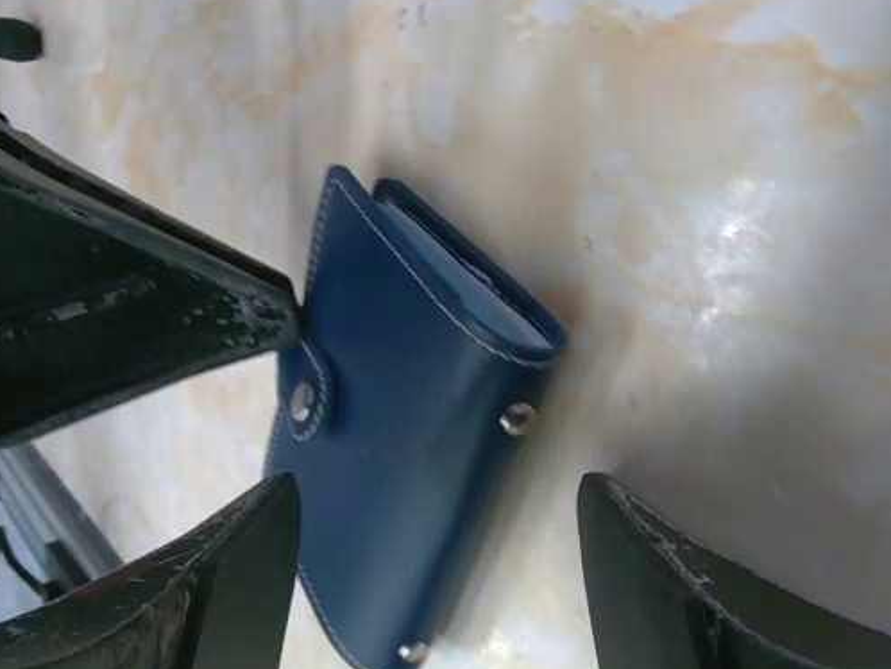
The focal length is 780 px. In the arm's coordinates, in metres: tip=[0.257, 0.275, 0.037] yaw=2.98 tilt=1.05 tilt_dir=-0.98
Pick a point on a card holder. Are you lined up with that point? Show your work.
Card holder: at (419, 364)
Going straight down, the gripper lands at: (477, 479)
Offset right in the picture ≈ -0.012 m
Offset up in the picture ≈ 0.022 m
Picture right, in the arm's axes = (cos(yaw), sin(yaw)) = (cos(2.98), sin(2.98)) = (-0.987, 0.161)
Picture up, in the arm's axes = (-sin(yaw), cos(yaw)) = (-0.161, -0.987)
Move = offset right * picture right + offset up * picture up = -0.012 * (-0.987, 0.161) + 0.022 * (-0.161, -0.987) = (0.008, -0.024) m
Target = tip + move = (0.257, 0.275) + (0.008, -0.024) = (0.265, 0.251) m
Distance to move = sqrt(0.008^2 + (-0.024)^2) = 0.025 m
Lined up (within 0.02 m)? 0.025 >= 0.02, so no
